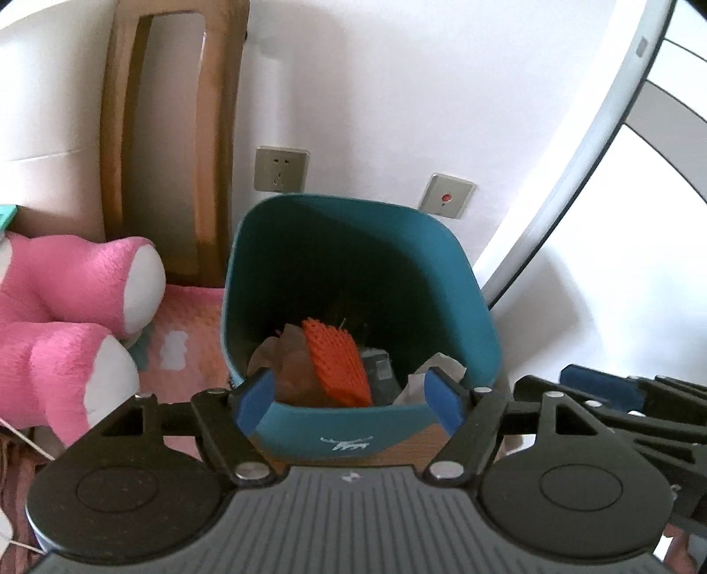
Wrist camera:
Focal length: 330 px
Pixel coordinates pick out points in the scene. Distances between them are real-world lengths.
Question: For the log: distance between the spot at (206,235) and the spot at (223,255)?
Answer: 4.7 centimeters

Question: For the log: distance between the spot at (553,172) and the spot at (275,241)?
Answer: 47.6 centimeters

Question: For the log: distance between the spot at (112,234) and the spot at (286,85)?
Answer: 34.2 centimeters

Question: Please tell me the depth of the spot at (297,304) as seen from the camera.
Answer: 42.8 centimeters

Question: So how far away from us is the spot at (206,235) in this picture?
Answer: 42.0 centimeters

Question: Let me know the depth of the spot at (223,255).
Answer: 45.7 centimeters

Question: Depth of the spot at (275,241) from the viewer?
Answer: 33.8 centimeters

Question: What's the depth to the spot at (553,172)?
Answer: 45.5 centimeters

